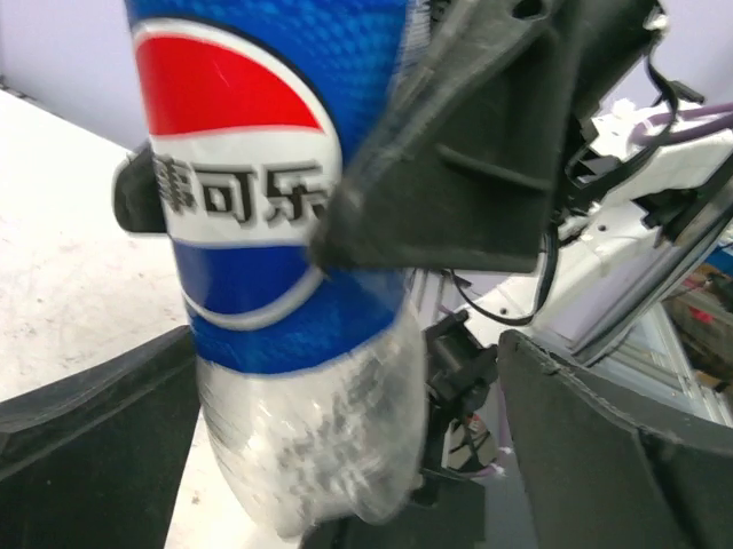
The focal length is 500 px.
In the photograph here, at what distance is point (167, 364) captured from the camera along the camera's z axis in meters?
0.12

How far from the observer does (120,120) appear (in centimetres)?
79.4

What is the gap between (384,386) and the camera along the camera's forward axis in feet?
0.38

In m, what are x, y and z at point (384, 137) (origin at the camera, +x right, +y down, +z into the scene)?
(0.003, -0.024, 0.088)

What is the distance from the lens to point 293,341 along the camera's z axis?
99 mm

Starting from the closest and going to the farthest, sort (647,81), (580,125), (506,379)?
(506,379), (580,125), (647,81)

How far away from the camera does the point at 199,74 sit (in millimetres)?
77

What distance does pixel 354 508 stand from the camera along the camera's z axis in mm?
123

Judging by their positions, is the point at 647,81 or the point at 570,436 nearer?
the point at 570,436

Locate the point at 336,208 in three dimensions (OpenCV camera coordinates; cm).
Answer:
(-0.5, -1.0, 7.9)

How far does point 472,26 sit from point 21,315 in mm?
530

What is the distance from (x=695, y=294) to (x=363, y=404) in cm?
137.5

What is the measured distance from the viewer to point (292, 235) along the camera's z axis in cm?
8.8

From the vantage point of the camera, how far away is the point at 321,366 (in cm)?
10.4

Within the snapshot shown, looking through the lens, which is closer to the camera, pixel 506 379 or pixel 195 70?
pixel 195 70

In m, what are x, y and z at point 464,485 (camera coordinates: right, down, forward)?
(0.106, 0.228, 0.529)

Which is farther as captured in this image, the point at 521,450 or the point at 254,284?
the point at 521,450

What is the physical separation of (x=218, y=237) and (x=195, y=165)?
0.51 inches

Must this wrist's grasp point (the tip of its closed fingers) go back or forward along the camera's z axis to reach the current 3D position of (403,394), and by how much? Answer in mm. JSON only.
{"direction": "back", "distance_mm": 28}

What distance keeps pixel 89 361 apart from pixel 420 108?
486mm

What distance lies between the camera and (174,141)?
0.274 feet

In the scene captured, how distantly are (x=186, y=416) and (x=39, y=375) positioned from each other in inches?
15.97

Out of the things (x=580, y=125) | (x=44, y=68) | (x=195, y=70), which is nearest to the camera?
(x=195, y=70)

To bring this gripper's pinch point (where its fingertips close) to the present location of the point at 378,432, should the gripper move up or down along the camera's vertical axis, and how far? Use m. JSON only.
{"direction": "down", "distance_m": 0.019}

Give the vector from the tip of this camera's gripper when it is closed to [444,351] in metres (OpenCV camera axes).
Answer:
(0.080, 0.055, 0.323)

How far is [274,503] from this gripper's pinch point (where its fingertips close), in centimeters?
5.1

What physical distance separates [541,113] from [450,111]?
4.3cm
